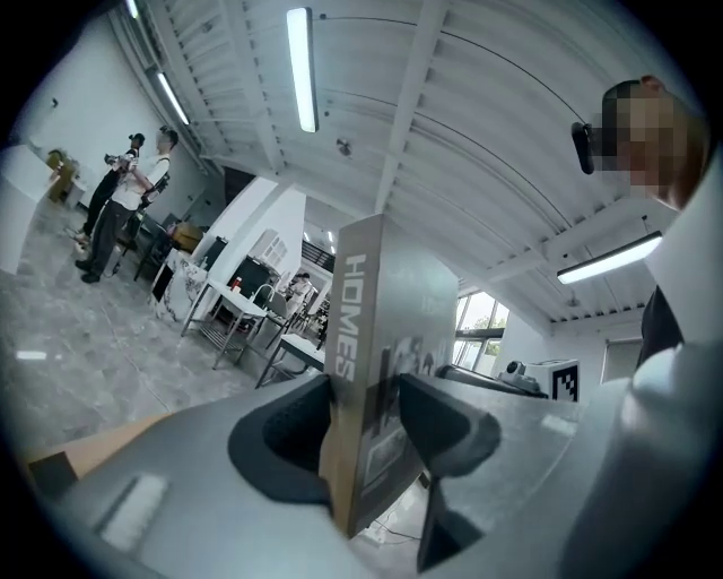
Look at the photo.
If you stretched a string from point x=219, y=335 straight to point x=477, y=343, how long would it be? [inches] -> Around 237.6 in, point to point.
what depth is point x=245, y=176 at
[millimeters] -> Roughly 2666 mm.
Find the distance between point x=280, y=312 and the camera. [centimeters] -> Estimated at 226.9 cm.
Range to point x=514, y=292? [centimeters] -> Point x=514, y=292 sits about 218.4 cm away.
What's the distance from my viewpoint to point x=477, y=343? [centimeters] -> Looks like 449.4 cm.
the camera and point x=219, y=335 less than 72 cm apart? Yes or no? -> No.
